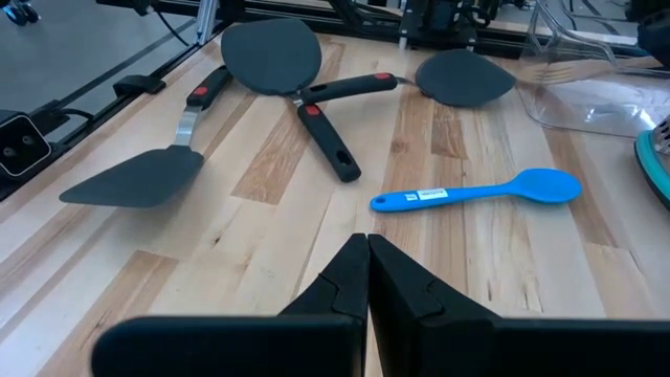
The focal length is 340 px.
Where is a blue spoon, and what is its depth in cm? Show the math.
Location: (548, 186)
Edge pixels: (379, 194), (580, 184)
Size in the image = √((580 - 379)² + (194 - 184)²) = 201 px
Physical size ≈ 19.2 cm
Distance = focal length · physical size / size in the image = 340 · 19.2 / 201 = 32.5 cm
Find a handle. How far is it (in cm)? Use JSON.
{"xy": [317, 125], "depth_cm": 35.9}
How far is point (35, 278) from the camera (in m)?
0.243
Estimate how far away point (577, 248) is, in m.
0.283
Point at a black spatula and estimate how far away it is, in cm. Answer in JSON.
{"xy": [138, 183], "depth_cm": 27.4}
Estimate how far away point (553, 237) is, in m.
0.291
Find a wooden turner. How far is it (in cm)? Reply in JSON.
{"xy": [561, 72], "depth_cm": 40.4}
